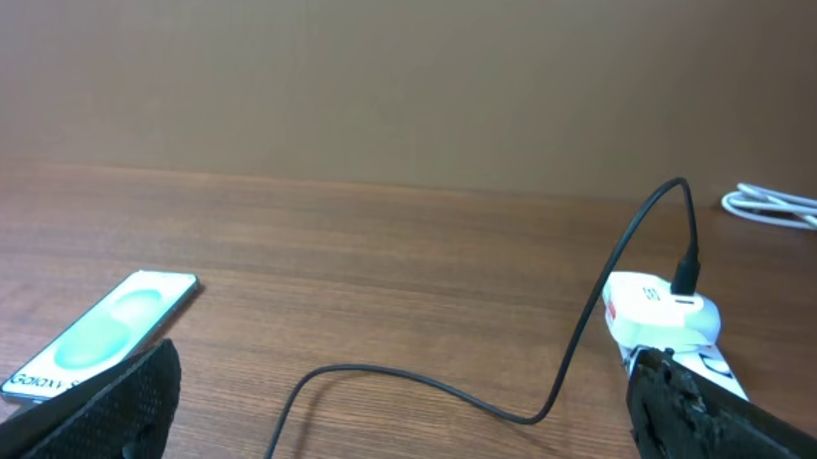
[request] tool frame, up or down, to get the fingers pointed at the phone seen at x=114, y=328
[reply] down
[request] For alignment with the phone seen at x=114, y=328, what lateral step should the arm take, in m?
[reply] left 0.232 m
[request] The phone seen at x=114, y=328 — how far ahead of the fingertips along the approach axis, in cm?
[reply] approx. 21.7 cm
